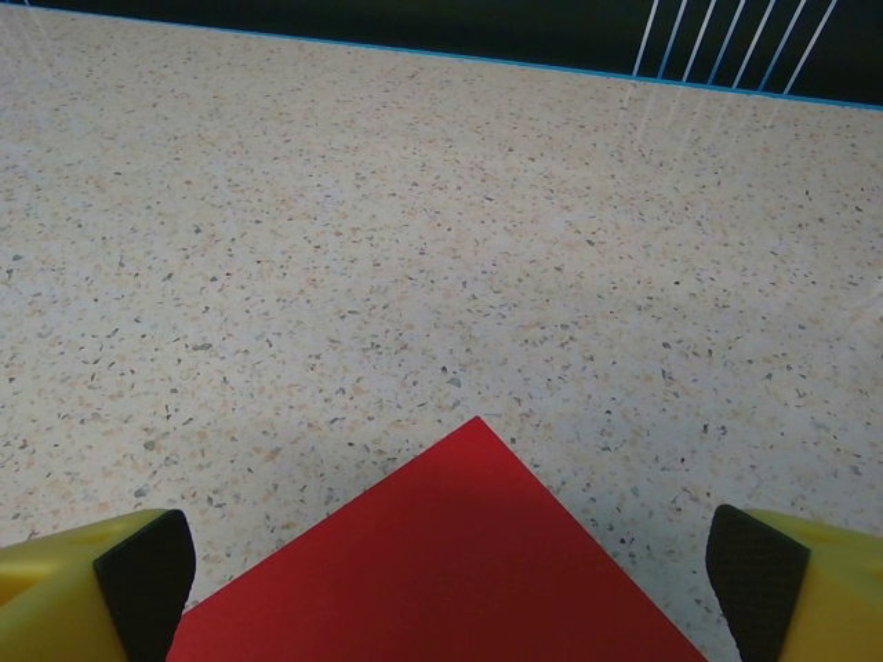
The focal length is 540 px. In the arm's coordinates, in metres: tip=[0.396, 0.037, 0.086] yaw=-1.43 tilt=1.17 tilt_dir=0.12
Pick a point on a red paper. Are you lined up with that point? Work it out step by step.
Red paper: at (458, 562)
Going straight down, the gripper lands at: (437, 640)
Offset right in the picture ≈ 0.007 m
Offset up in the picture ≈ 0.021 m
Picture right, in the arm's axes = (cos(yaw), sin(yaw)) = (cos(-1.43), sin(-1.43)) = (0.140, -0.990)
Picture up, in the arm's axes = (-sin(yaw), cos(yaw)) = (0.990, 0.140)
Move = offset right × picture right + offset up × picture up = 0.007 × (0.140, -0.990) + 0.021 × (0.990, 0.140) = (0.022, -0.004) m
Goal = tip + move = (0.396, 0.037) + (0.022, -0.004) = (0.418, 0.033) m
Distance to move = √(0.022² + (-0.004)²) = 0.022 m
Lined up (within 0.02 m)? 0.022 ≥ 0.02, so no
